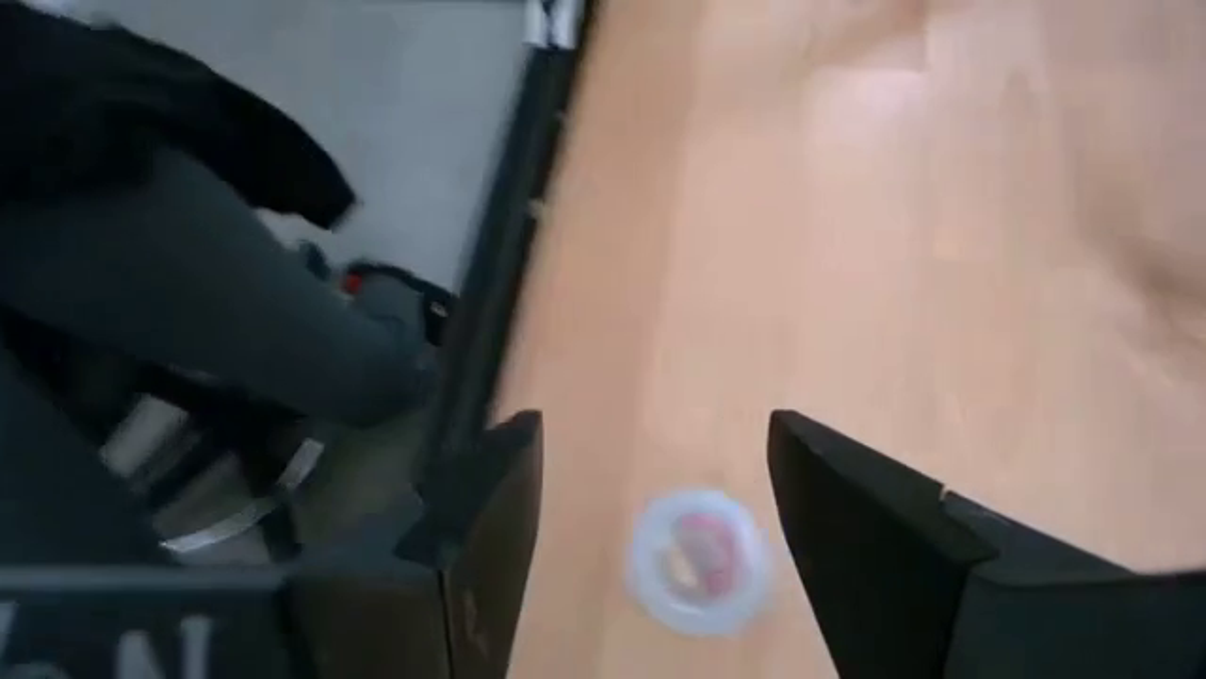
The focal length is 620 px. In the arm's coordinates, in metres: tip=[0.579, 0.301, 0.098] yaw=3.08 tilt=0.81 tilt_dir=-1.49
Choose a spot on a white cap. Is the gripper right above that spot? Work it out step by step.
White cap: pixel (698, 563)
Spot straight below the gripper: (683, 527)
Error right in the picture ≈ 0.004 m
Error up in the picture ≈ -0.011 m
Picture right, in the arm's axes = (cos(yaw), sin(yaw)) = (cos(3.08), sin(3.08)) = (-0.998, 0.062)
Picture up, in the arm's axes = (-sin(yaw), cos(yaw)) = (-0.062, -0.998)
Move = error right × picture right + error up × picture up = 0.004 × (-0.998, 0.062) + (-0.011) × (-0.062, -0.998) = (-0.003, 0.011) m
Goal = tip + move = (0.579, 0.301) + (-0.003, 0.011) = (0.576, 0.312) m
Distance to move = √((-0.003)² + 0.011²) = 0.011 m
Lined up (within 0.02 m)? 0.011 < 0.02, so yes
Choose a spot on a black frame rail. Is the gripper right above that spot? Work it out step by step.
Black frame rail: pixel (502, 246)
Spot straight below the gripper: (683, 527)
Error right in the picture ≈ -0.065 m
Error up in the picture ≈ 0.106 m
Picture right, in the arm's axes = (cos(yaw), sin(yaw)) = (cos(3.08), sin(3.08)) = (-0.998, 0.062)
Picture up, in the arm's axes = (-sin(yaw), cos(yaw)) = (-0.062, -0.998)
Move = error right × picture right + error up × picture up = -0.065 × (-0.998, 0.062) + 0.106 × (-0.062, -0.998) = (0.058, -0.110) m
Goal = tip + move = (0.579, 0.301) + (0.058, -0.110) = (0.637, 0.191) m
Distance to move = √(0.058² + (-0.110)²) = 0.124 m
Lined up (within 0.02 m)? 0.124 ≥ 0.02, so no
